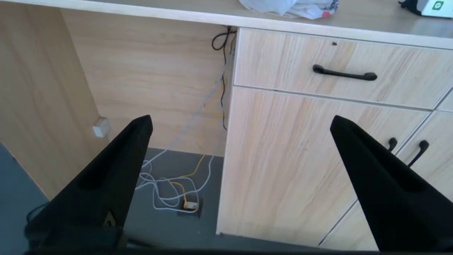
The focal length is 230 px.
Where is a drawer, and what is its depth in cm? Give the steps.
Position in the image: (340, 60)
Edge pixels: (341, 98), (348, 39)
Size in pixels = sqrt((348 - 341)**2 + (98 - 39)**2) = 59 px
Physical size ~ 13.1 cm
Depth = focal length * physical size / size in pixels = 230 * 13.1 / 59 = 51.1 cm
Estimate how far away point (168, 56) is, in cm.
101.7
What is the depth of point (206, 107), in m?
1.177
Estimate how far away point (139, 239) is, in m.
1.089
